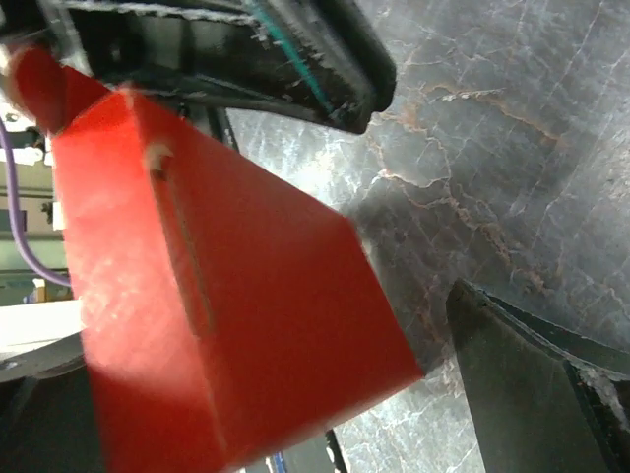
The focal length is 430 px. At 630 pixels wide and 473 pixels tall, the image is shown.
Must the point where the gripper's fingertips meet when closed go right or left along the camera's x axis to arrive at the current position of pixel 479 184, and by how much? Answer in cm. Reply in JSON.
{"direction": "right", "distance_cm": 5.7}

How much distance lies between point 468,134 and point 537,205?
1.54 inches

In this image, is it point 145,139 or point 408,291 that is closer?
point 145,139

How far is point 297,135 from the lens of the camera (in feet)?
0.854

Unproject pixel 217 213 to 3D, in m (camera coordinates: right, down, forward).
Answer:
(-0.022, -0.005, 0.095)

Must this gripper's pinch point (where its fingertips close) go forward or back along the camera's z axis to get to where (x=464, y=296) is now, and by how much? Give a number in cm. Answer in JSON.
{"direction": "back", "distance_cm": 1.9}

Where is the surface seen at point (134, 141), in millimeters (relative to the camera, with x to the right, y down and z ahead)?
(-37, -20, 89)

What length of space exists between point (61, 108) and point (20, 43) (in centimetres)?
3.3

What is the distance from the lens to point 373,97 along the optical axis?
10.6 centimetres

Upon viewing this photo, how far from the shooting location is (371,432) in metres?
0.201

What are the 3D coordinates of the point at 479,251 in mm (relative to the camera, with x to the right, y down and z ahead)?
(60, 6, 153)

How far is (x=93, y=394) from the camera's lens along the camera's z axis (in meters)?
0.078

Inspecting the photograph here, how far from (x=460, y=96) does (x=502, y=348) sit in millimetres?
100

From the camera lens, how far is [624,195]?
0.374ft

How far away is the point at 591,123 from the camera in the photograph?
122 millimetres

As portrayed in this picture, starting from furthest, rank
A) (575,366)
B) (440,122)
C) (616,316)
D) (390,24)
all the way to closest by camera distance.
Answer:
(390,24) > (440,122) > (616,316) > (575,366)

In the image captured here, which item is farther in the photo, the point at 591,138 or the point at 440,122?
the point at 440,122

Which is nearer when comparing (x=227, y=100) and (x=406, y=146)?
(x=227, y=100)

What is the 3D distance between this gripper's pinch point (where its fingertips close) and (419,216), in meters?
0.056

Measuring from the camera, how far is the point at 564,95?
0.420 ft

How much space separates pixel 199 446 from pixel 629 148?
0.420 ft

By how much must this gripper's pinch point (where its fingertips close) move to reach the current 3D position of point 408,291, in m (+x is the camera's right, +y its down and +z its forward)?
(0.037, 0.006, 0.033)

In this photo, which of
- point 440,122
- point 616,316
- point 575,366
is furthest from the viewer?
point 440,122

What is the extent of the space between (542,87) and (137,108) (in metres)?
0.120

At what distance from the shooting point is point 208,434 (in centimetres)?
6.8

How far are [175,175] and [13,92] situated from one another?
4.0 centimetres

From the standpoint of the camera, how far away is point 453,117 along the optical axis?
0.163 m
